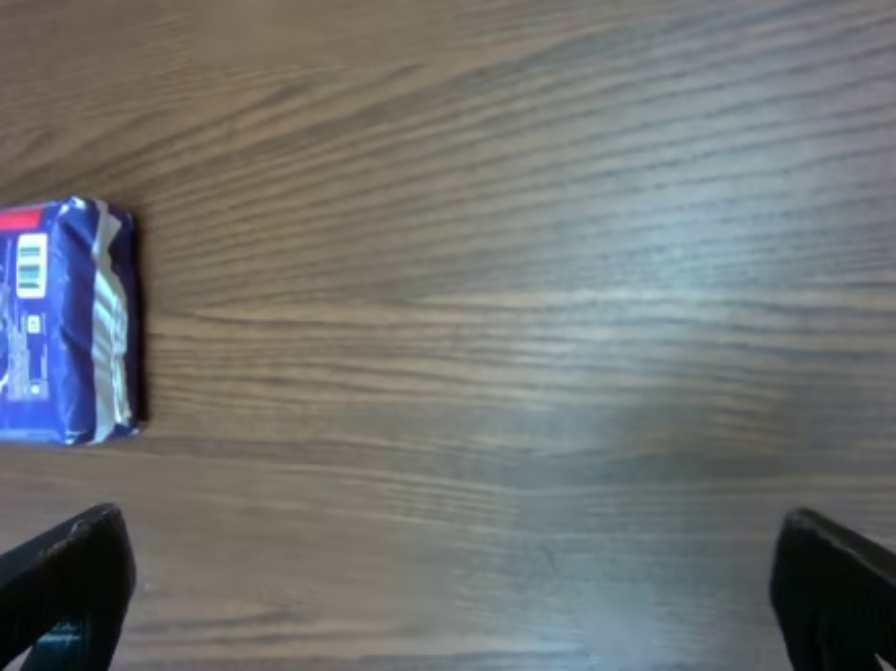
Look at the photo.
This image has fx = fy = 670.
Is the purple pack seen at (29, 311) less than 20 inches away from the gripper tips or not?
yes
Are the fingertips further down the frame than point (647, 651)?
no
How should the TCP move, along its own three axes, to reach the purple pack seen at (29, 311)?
8.8 inches to the left, then 3.2 inches down, then 9.5 inches forward
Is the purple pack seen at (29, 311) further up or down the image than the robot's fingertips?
up
